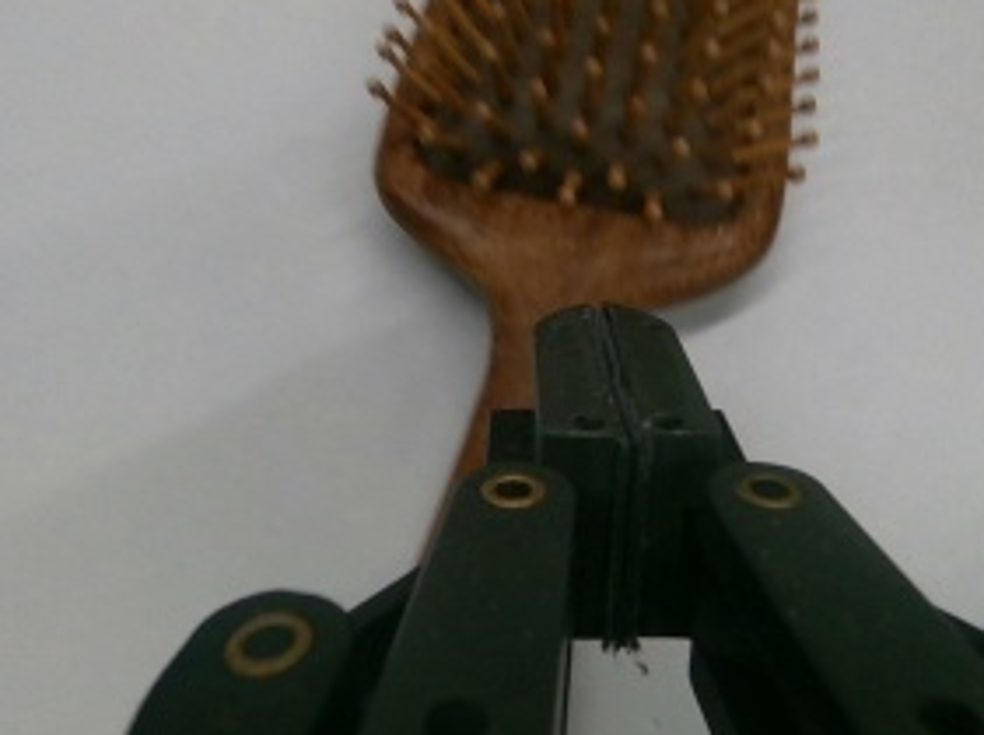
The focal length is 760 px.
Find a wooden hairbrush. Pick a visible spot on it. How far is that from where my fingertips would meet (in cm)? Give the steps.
Where the fingertips would meet: at (588, 369), depth ≈ 11.2 cm
Wooden hairbrush: at (583, 166), depth ≈ 14.3 cm
Forward = object depth - fingertip depth = 14.3 - 11.2 = 3.1 cm
Right of the fingertips ≈ 0.2 cm
Down from the fingertips ≈ -3.6 cm
Distance = √(forward² + right² + down²) = √(3.1² + 0.2² + (-3.6)²) = 4.8 cm
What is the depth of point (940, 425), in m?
0.146
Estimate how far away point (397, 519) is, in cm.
13.6
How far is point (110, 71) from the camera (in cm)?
17.8
